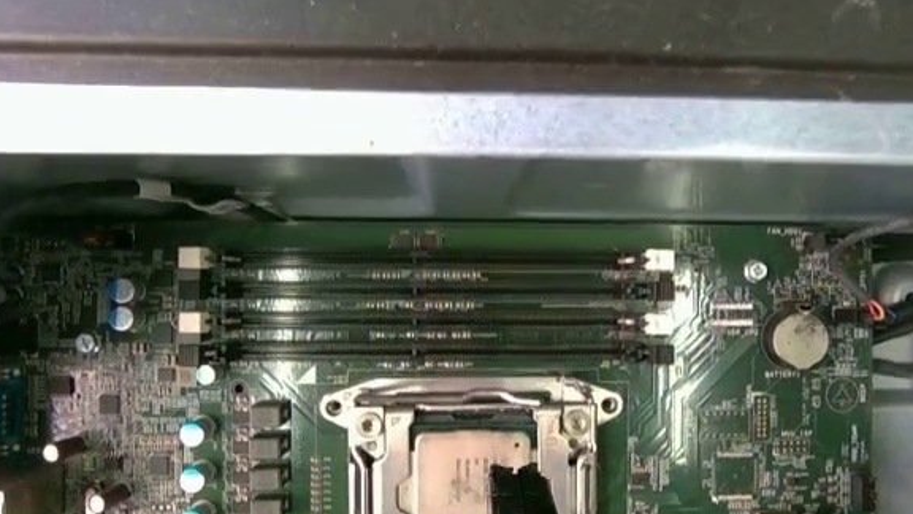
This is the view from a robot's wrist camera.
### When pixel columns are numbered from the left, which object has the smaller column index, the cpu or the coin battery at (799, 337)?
the cpu

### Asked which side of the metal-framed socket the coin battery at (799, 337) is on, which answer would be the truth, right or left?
right

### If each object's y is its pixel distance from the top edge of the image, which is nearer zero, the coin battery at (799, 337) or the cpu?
the coin battery

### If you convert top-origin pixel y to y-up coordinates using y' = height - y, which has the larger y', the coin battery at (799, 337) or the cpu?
the coin battery

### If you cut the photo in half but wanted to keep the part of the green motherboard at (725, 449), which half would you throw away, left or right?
left

